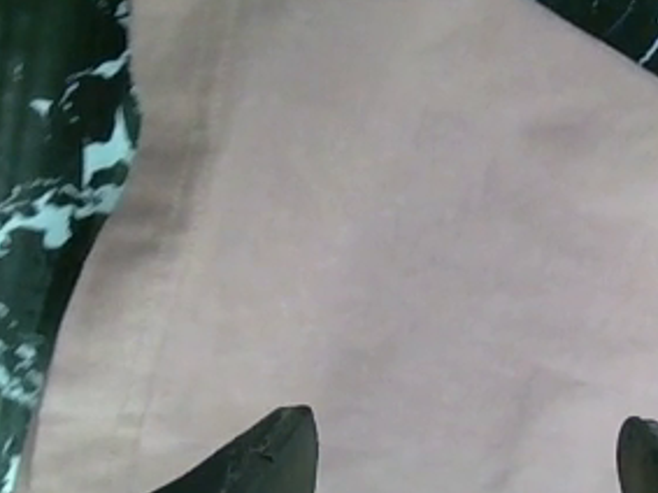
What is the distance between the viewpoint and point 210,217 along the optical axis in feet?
0.818

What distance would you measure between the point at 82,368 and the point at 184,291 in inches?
1.30

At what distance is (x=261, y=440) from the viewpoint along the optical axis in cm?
12.6

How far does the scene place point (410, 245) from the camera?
26.4 cm

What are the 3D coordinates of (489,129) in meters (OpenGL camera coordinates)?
(0.045, 0.033, -0.255)

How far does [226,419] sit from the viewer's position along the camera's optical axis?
0.893 ft

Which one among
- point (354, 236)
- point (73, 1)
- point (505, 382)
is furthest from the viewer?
point (505, 382)

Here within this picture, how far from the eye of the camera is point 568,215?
10.54 inches

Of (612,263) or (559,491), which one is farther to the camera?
(559,491)

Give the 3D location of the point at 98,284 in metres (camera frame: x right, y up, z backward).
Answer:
(-0.058, -0.010, -0.245)

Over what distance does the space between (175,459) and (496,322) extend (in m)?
0.103

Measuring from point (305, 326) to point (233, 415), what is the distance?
0.113 feet

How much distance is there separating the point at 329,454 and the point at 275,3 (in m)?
0.133

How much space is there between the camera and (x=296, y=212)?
0.834 feet

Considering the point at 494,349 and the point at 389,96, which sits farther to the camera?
the point at 494,349

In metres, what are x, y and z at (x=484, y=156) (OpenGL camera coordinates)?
(0.045, 0.025, -0.258)

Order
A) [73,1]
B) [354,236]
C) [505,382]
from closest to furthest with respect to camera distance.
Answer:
[73,1], [354,236], [505,382]

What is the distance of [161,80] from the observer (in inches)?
9.37

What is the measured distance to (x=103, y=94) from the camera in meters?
0.243

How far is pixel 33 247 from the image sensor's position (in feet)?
0.824

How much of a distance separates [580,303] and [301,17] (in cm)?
12.1

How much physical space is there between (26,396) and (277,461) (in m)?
0.161

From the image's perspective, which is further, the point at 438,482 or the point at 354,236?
the point at 438,482
